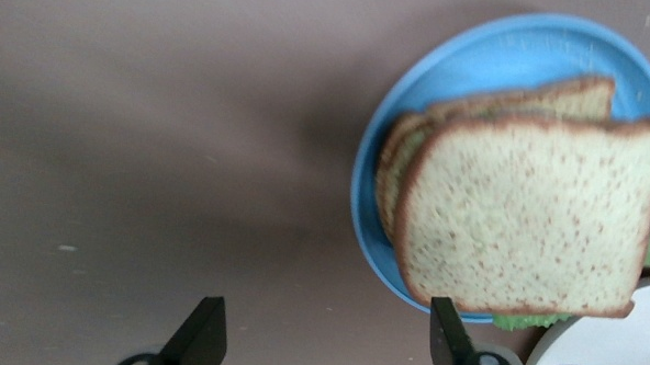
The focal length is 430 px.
Q: left or right for the blue plate at (530, 50)
A: right
Q: left or right for the top bread slice at (525, 212)
A: right
Q: Robot self-check: advance 10 centimetres in gripper direction; still short of the top bread slice at (525, 212)?
A: no
Q: How much should the hand move up or down, in its own frame, to line up with the blue plate at (530, 50)?
A: up: 11.1 centimetres
Q: Determine the vertical component, in the gripper camera image, of the top bread slice at (525, 212)'s offset from the gripper's pointing line.
A: up: 2.9 centimetres
Q: how far till the fingertips are even with the blue plate at (530, 50)
A: 7.8 centimetres
